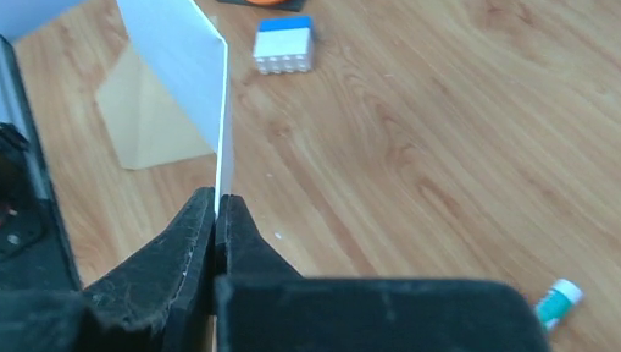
Query: How much farther off is the spot at (34,48) than the spot at (4,274)?
Result: Roughly 17.5 cm.
Query: How much farther off is the spot at (371,40) than the spot at (463,262)?
Result: Roughly 13.2 cm.
Query: How much farther off is the spot at (122,45) than the spot at (253,104)?
Result: Roughly 9.4 cm.
Query: What is the depth value of the spot at (66,141)?
Result: 64.8 cm, roughly.
Query: Estimate, in the real 3D scene, the distance from the spot at (66,141) to the spot at (122,45).
Result: I'd say 16.1 cm.
Query: how far is it the spot at (4,274) to the spot at (34,48)
Result: Straight line: 36.3 cm.
Query: Between the spot at (371,40) and the spot at (253,104), what's the distance?
Result: Roughly 15.9 cm in a straight line.
